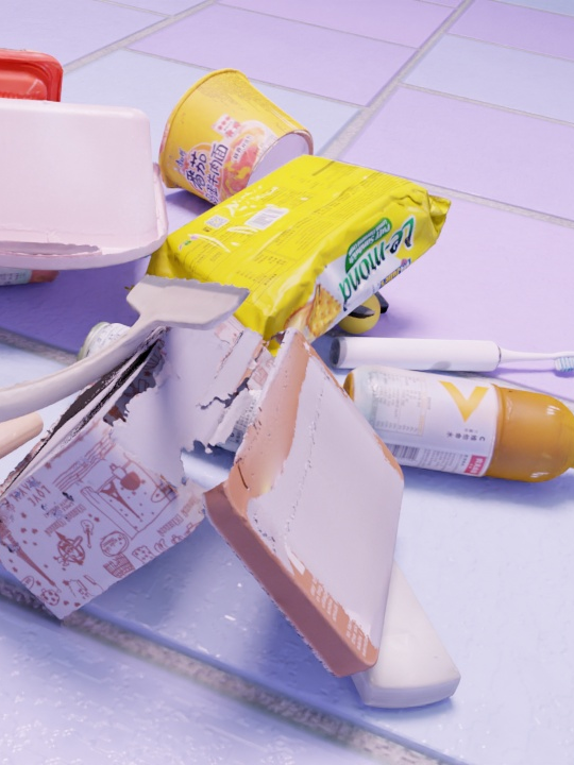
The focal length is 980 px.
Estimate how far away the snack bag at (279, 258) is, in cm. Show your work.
Edges: (147, 272), (449, 201)
Real size ≈ 25.8 cm
Apparent size = √((449 − 147)² + (272 − 201)²) = 310 px
Distance from the camera = focal length × real size ÷ apparent size = 980 × 25.8 ÷ 310 = 81.6 cm
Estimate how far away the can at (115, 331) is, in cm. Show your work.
Edges: (87, 335), (259, 403)
Real size ≈ 13.3 cm
Apparent size = √((259 − 87)² + (403 − 335)²) = 185 px
Distance from the camera = focal length × real size ÷ apparent size = 980 × 13.3 ÷ 185 = 70.5 cm
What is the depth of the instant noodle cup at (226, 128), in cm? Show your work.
Edges: (164, 184), (291, 117)
Real size ≈ 14.9 cm
Apparent size = √((291 − 164)² + (184 − 117)²) = 144 px
Distance from the camera = focal length × real size ÷ apparent size = 980 × 14.9 ÷ 144 = 101.4 cm
